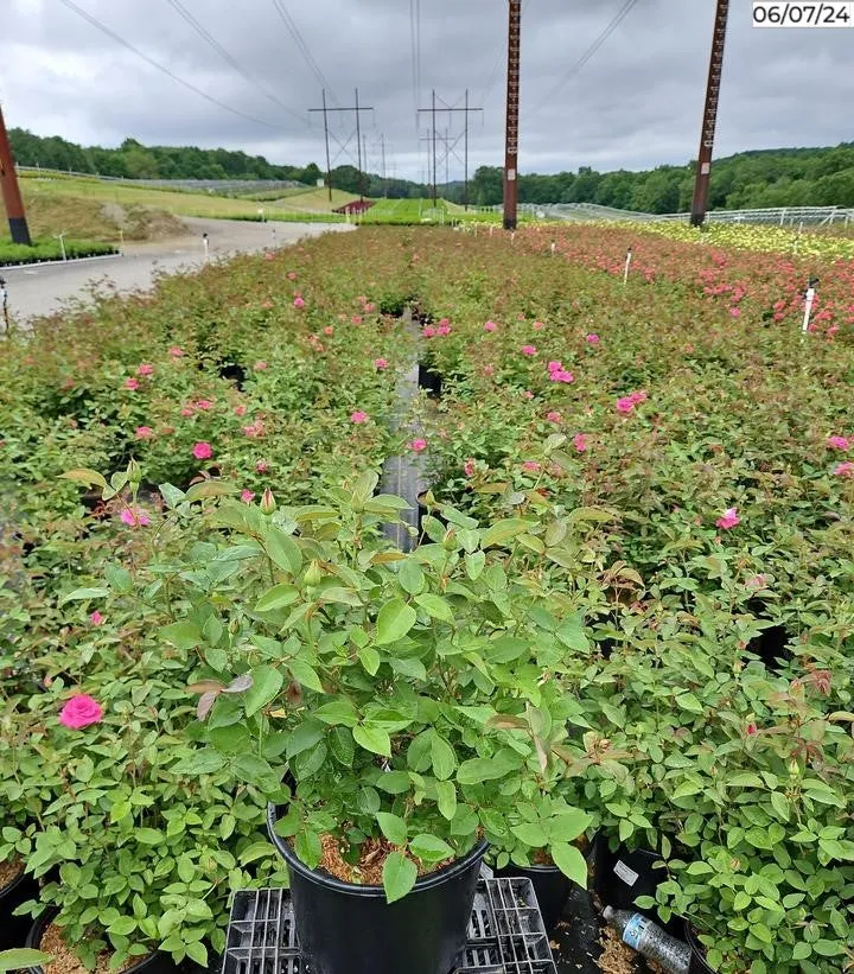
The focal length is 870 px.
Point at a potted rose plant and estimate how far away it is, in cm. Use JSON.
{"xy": [381, 708], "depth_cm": 90.3}
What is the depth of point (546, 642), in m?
1.003
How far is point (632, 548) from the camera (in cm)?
195.4
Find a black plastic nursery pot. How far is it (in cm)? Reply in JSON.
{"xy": [550, 885], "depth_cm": 140.7}
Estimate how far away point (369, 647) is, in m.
0.891
